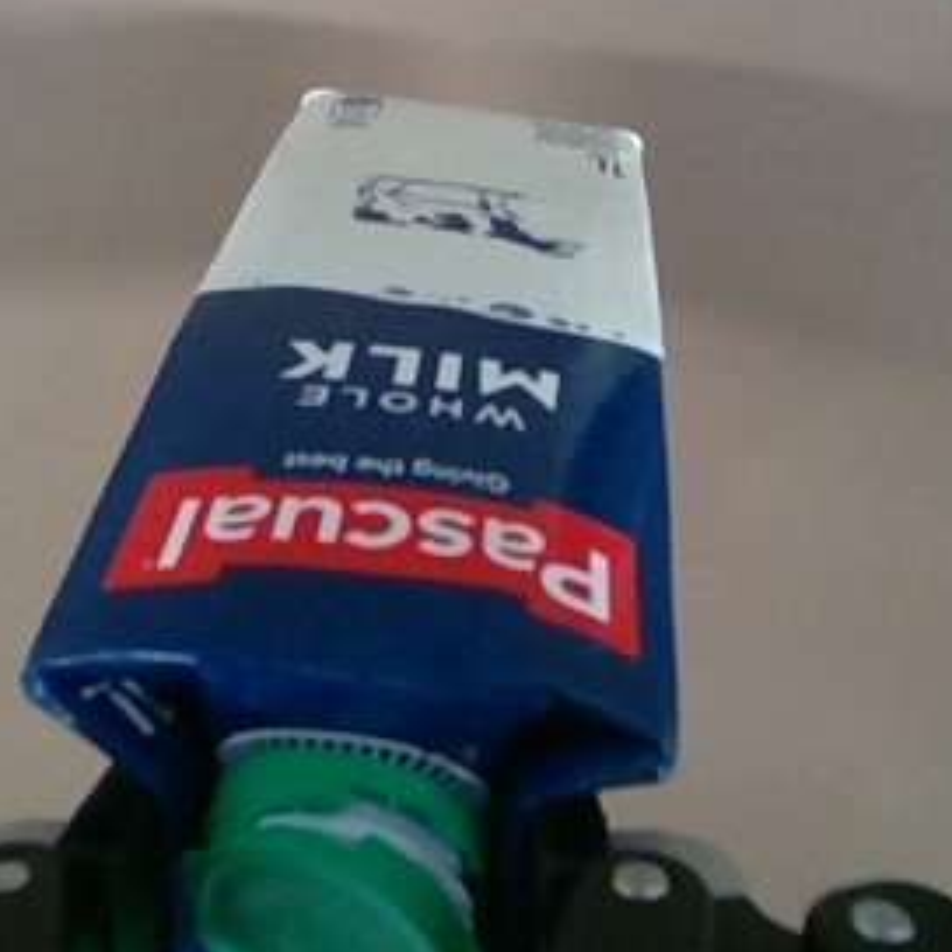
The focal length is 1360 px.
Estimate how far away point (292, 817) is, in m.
0.13
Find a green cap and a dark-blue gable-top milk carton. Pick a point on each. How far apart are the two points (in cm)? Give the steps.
Green cap: at (344, 929), depth ≈ 12.6 cm
Dark-blue gable-top milk carton: at (358, 614), depth ≈ 13.4 cm
Difference across the image ≈ 2.8 cm
Depth difference = 13.4 - 12.6 = 0.8 cm
Distance = sqrt(difference across the image^2 + depth difference^2) = sqrt(2.8^2 + 0.8^2) = 2.9 cm
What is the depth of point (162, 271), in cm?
43.8
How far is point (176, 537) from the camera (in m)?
0.14
